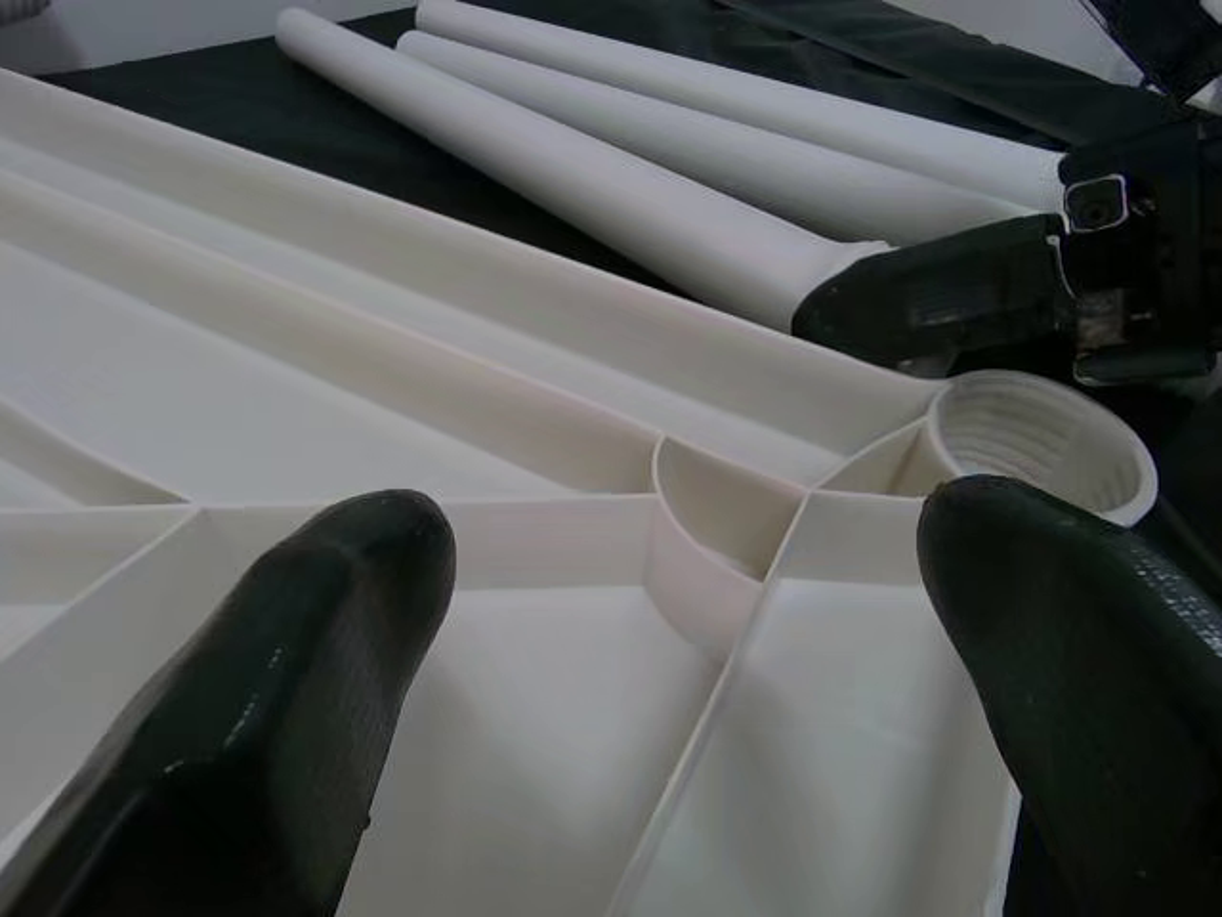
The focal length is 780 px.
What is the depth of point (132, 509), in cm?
15.4
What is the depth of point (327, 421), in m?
0.206
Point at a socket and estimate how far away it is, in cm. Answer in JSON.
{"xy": [1039, 434], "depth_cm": 19.1}
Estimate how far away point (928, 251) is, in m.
0.201
